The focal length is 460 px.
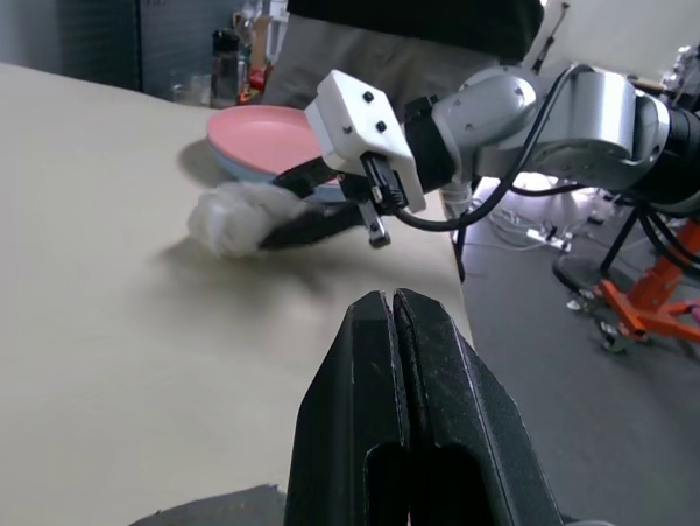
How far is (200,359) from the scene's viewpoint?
0.23 meters

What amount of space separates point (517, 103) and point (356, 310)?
0.24 m

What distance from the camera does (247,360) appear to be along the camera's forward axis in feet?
0.78

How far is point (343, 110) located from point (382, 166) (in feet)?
0.12

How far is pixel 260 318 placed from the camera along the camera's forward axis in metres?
0.27

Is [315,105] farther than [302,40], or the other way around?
[302,40]

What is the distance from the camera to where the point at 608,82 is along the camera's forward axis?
27.4cm

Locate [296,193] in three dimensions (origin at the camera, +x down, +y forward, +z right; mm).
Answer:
(-45, 297, -34)

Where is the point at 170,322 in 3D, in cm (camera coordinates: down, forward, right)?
(3.3, 25.1, -9.8)

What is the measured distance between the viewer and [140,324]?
0.24 metres

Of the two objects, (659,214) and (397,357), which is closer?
(397,357)

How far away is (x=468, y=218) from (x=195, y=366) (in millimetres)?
173

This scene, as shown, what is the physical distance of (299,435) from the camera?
63 mm

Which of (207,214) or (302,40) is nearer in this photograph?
(207,214)

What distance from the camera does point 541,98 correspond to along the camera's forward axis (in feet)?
0.93

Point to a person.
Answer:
(417,18)

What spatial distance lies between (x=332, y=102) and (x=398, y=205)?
6.6cm

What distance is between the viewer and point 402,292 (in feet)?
0.29
